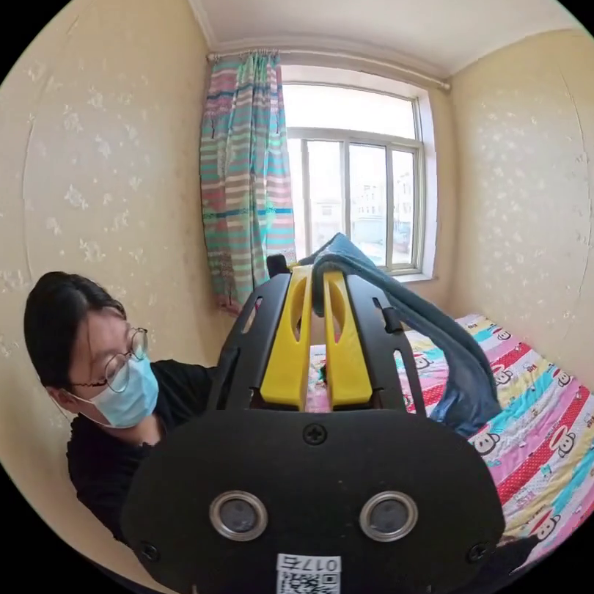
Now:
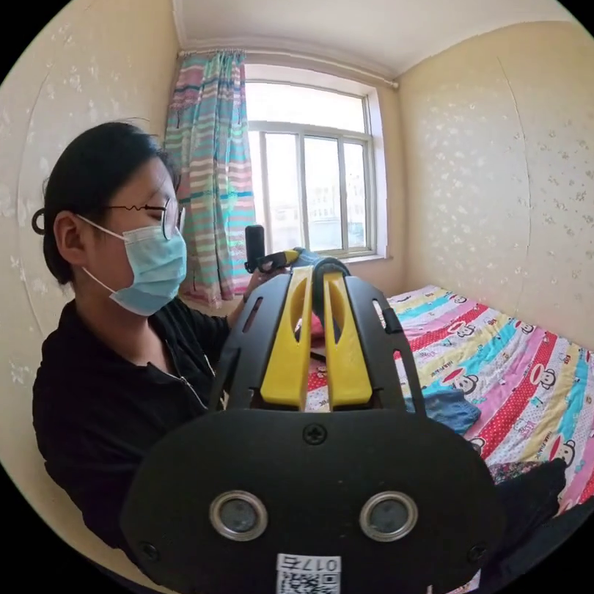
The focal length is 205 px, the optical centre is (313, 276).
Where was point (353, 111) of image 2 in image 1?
[402, 115]
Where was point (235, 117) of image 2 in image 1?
[273, 126]
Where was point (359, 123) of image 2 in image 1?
[409, 128]
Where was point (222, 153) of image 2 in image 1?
[260, 166]
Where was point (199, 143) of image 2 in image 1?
[234, 156]
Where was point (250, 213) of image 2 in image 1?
[289, 231]
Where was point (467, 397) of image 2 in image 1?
[485, 457]
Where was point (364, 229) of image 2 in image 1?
[411, 246]
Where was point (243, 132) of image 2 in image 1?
[282, 142]
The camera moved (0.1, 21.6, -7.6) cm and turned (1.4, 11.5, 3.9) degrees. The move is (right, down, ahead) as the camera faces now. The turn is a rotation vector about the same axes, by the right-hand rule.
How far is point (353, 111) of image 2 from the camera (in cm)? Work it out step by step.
Match in image 1: (402, 115)
Lens distortion: too large to triangulate
Estimated depth ≈ 191.0 cm
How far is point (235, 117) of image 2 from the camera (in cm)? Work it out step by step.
Match in image 1: (273, 126)
Lens distortion: too large to triangulate
Estimated depth ≈ 129.9 cm
